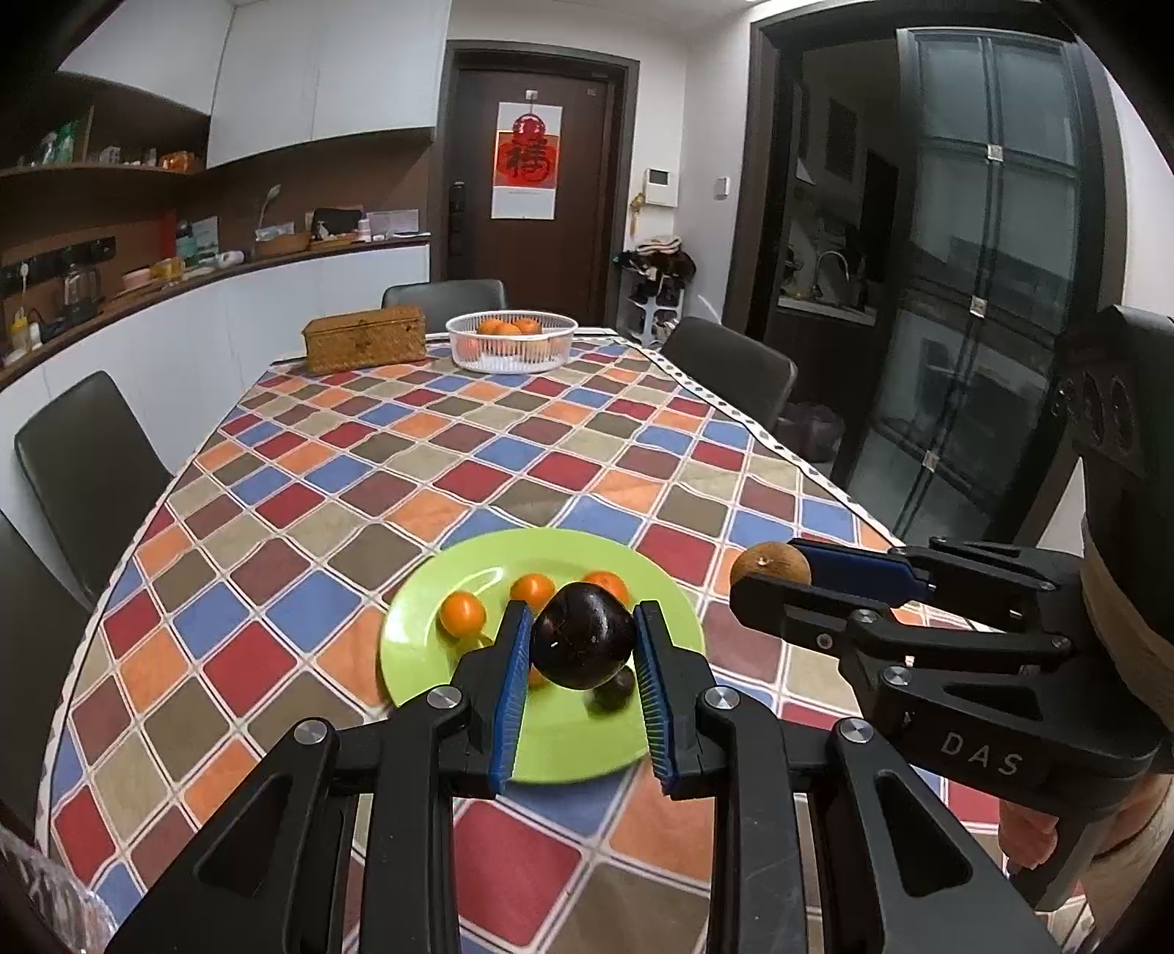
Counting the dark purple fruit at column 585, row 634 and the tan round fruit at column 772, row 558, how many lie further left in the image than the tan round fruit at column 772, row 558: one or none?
One
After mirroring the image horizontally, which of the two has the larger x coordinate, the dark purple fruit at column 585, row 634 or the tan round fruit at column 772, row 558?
The dark purple fruit
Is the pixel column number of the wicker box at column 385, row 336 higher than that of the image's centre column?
No
